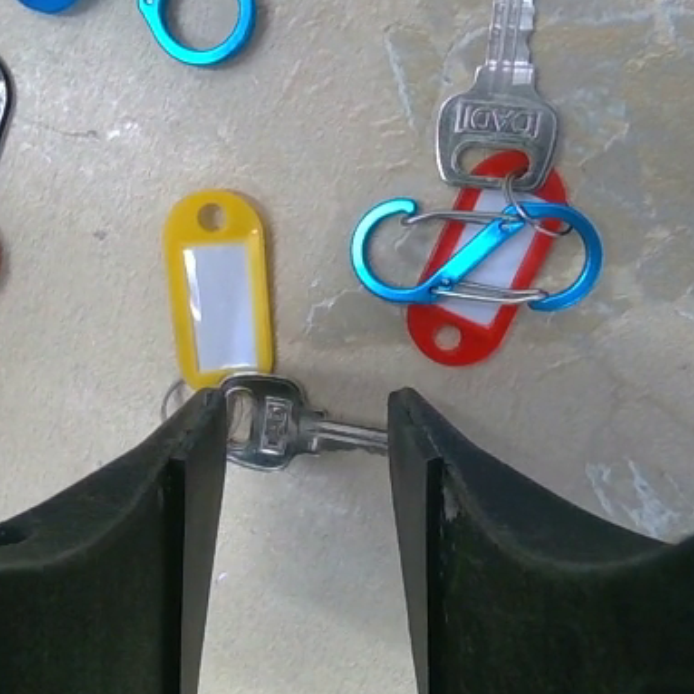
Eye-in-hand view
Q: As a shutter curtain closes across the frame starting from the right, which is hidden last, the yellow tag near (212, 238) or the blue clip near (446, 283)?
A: the yellow tag
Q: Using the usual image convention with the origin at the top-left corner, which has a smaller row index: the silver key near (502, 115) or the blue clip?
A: the silver key
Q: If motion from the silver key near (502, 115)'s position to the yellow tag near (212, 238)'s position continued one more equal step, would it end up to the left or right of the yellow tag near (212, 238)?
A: left
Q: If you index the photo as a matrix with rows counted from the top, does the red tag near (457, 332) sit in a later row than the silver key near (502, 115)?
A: yes
